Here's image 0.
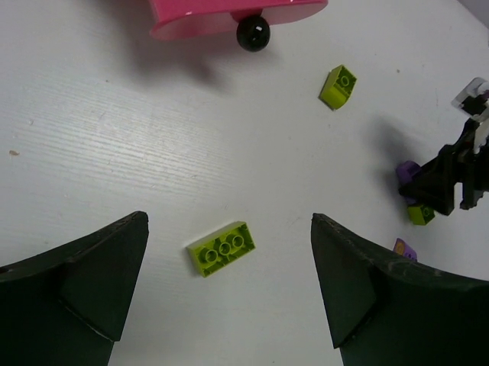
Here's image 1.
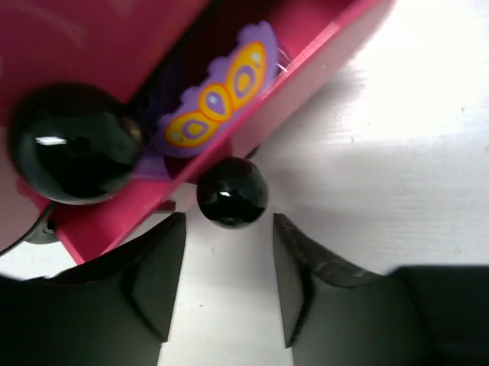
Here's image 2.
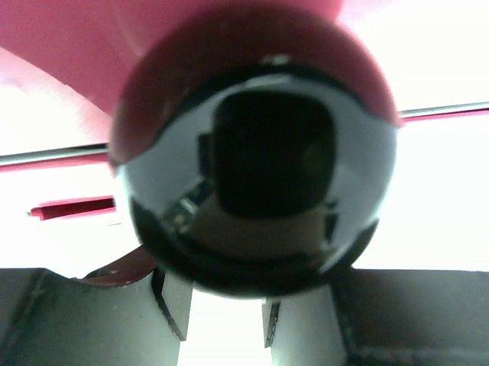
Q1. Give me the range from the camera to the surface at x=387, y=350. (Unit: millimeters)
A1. 29 millimetres

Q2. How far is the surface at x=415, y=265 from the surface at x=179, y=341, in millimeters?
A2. 156 millimetres

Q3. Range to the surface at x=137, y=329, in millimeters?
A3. 66 millimetres

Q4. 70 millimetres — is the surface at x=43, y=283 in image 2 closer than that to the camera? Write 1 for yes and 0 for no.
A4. 1

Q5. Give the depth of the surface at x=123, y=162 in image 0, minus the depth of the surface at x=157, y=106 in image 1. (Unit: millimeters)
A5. 177 millimetres

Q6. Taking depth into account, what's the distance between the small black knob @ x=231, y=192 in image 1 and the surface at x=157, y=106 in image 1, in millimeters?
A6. 43 millimetres

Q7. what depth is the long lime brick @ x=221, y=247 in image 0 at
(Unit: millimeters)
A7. 315 millimetres

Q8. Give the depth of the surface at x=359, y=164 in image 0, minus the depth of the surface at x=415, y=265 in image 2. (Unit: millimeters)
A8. 243 millimetres

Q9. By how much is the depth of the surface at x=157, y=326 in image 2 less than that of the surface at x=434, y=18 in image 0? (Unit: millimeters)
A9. 462 millimetres

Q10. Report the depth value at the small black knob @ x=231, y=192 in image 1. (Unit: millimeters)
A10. 120 millimetres

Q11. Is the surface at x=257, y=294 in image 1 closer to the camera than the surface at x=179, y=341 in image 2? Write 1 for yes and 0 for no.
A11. 0

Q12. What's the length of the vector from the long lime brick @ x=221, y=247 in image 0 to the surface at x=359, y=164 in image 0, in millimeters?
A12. 245 millimetres

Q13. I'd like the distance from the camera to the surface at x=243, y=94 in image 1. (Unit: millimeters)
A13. 100 millimetres

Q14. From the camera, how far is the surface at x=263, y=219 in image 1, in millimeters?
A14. 224 millimetres

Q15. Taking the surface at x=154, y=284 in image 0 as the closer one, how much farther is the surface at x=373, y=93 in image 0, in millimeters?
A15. 161 millimetres

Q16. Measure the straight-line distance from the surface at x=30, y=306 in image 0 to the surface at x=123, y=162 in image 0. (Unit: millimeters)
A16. 232 millimetres

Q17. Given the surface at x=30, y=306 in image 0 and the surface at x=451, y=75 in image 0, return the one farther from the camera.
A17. the surface at x=451, y=75 in image 0

